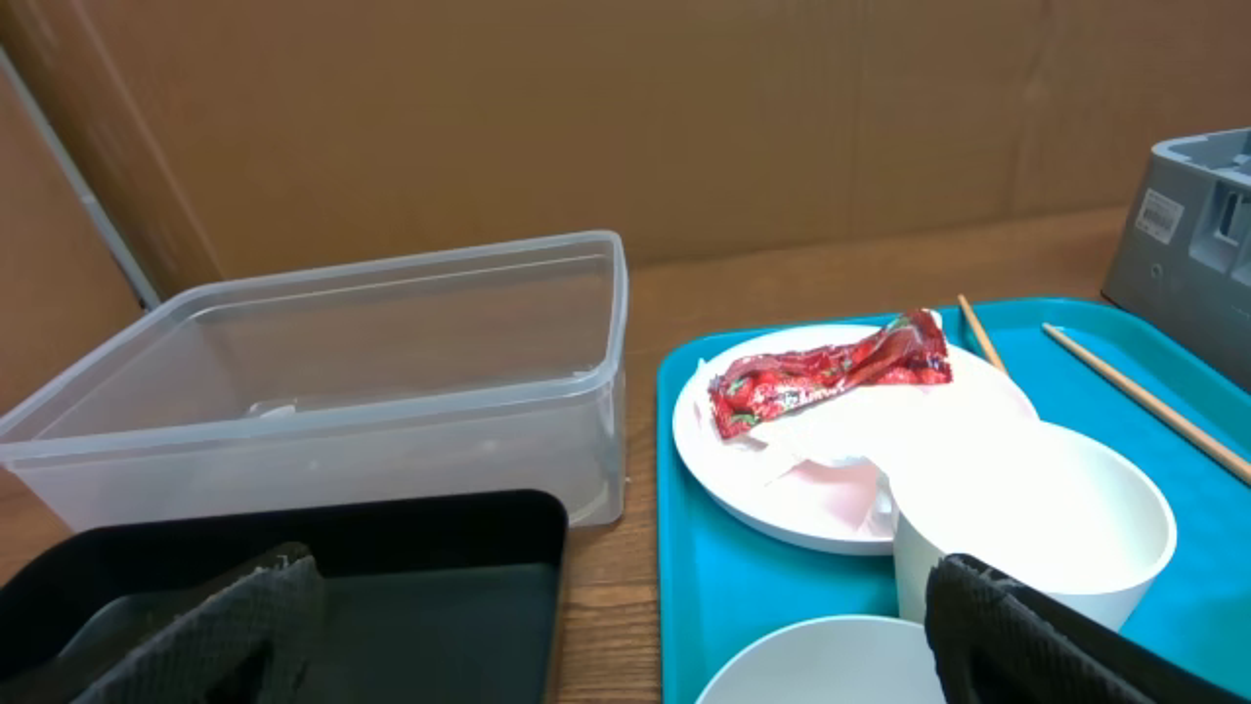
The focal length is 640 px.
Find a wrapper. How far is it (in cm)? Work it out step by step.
Pixel: (831, 372)
Edges: (712, 403), (945, 342)
Size in pixels = √((945 − 712)² + (403 − 342)²) = 241 px
Physical size ≈ 13.4 cm
Distance from the camera = focal length × physical size ÷ size in pixels = 640 × 13.4 ÷ 241 = 35.6 cm
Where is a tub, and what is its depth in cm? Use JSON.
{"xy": [352, 372], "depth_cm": 47.6}
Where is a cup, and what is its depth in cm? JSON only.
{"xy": [1036, 519], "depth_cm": 19.9}
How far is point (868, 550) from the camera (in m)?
0.282
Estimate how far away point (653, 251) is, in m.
0.627
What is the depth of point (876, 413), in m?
0.334
